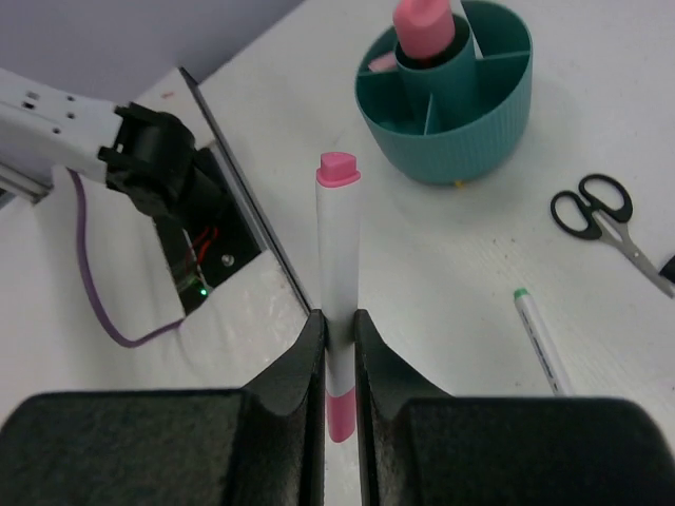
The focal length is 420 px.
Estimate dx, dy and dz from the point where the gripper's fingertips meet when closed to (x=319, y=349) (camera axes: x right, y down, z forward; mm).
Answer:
(-5, 5, -44)

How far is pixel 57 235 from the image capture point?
1.992 ft

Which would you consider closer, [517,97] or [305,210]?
[517,97]

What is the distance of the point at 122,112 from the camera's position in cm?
36.9

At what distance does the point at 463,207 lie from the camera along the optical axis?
0.393m

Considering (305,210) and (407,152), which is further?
(305,210)

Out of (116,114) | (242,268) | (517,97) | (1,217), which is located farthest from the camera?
(1,217)

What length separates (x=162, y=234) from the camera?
0.526 m

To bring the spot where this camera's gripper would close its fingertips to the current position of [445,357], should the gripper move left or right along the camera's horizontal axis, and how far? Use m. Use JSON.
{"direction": "right", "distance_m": 0.085}

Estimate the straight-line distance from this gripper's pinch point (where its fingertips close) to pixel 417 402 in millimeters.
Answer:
116

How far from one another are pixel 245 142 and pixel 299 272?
0.700 feet

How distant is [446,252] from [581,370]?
0.144 meters

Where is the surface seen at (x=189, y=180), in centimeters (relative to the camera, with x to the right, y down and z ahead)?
(-16.3, -8.2, 43.0)

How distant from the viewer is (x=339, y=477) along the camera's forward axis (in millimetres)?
340

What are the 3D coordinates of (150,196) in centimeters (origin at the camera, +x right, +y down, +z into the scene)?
(-18.7, -6.0, 39.5)

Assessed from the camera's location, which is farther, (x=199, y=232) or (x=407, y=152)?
(x=199, y=232)

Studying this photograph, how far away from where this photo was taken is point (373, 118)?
0.391 metres

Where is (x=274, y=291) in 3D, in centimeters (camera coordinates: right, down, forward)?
(-7.3, 3.3, 43.0)

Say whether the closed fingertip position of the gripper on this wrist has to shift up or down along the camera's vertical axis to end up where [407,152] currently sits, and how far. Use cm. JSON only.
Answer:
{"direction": "up", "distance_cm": 10.9}

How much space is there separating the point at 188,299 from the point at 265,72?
13.13 inches

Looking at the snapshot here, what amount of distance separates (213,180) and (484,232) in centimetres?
33.3

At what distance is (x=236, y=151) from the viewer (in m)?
0.540

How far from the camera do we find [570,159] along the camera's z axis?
372 mm

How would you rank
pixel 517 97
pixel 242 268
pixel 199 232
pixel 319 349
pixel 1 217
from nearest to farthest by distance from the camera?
1. pixel 319 349
2. pixel 517 97
3. pixel 242 268
4. pixel 199 232
5. pixel 1 217

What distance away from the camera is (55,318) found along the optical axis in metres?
0.543

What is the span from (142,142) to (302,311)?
0.216 metres
